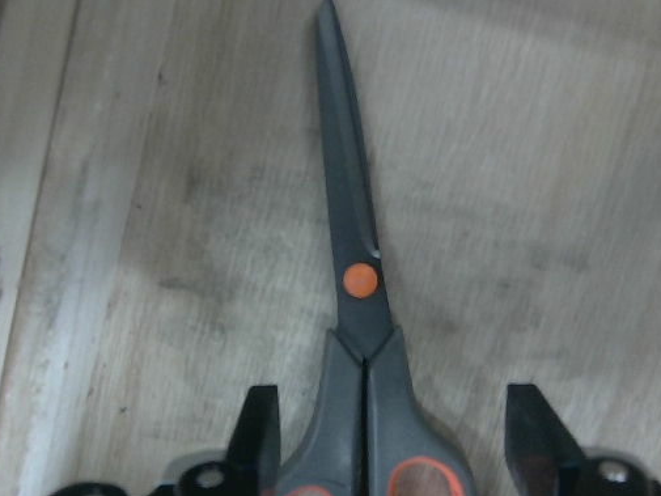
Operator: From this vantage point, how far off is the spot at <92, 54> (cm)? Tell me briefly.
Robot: Roughly 14.3 centimeters from the viewpoint.
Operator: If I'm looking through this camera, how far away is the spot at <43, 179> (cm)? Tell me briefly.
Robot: I'd say 14.0 centimeters.
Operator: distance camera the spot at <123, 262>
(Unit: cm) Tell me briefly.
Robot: Roughly 18.0 centimeters from the viewpoint.
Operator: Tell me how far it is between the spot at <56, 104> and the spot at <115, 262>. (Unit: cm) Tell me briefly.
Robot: The distance is about 5.2 centimeters.
